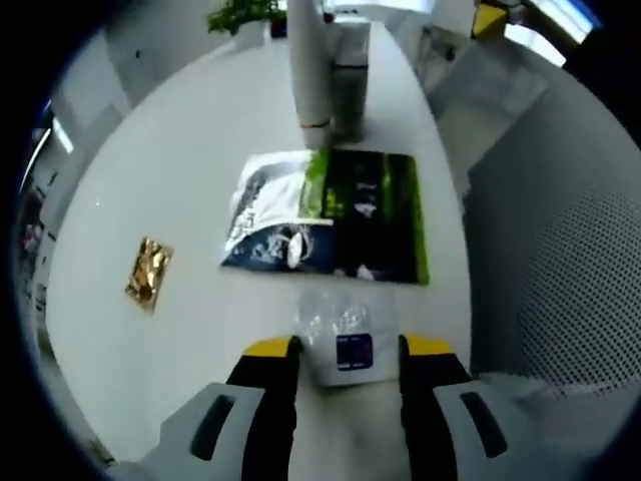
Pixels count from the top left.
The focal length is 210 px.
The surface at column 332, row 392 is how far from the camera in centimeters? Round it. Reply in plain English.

It's about 11 cm away.

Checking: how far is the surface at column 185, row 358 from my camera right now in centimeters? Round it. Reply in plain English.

It's 11 cm away.

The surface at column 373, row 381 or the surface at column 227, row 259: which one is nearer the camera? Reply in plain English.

The closer one is the surface at column 373, row 381.

